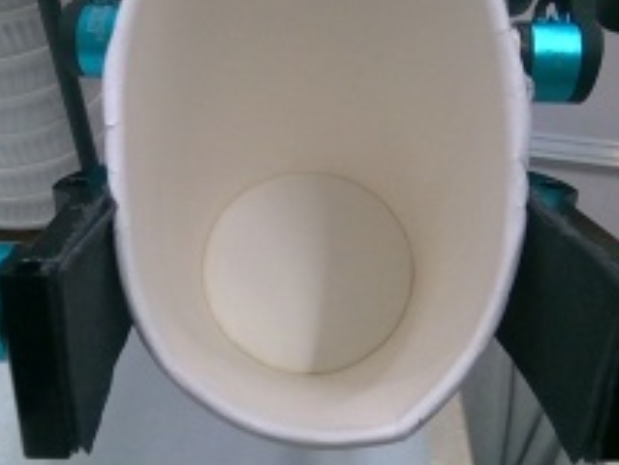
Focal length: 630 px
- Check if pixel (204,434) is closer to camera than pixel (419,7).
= No
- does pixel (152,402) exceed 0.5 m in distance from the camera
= No
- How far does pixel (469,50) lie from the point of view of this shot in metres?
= 0.096
